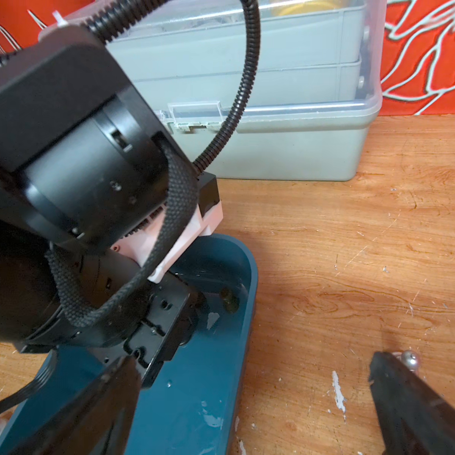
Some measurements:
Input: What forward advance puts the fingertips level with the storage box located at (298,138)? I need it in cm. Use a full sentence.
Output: The forward offset of the storage box located at (298,138) from the gripper's fingertips along the gripper's axis is 26.3 cm.
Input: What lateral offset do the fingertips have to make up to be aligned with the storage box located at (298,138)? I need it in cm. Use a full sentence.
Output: Measured left/right from the fingertips, the storage box located at (298,138) sits 5.2 cm right.
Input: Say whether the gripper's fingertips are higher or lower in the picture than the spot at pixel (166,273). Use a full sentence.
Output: In the picture, the gripper's fingertips appear lower than the spot at pixel (166,273).
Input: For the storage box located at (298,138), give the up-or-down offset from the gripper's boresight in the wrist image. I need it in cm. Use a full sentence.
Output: To bring the jaws onto the storage box located at (298,138) vertically in the wrist view, the gripper should travel 3.3 cm up.
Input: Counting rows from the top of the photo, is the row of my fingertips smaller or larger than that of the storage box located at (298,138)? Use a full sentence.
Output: The row number is larger for the fingertips.
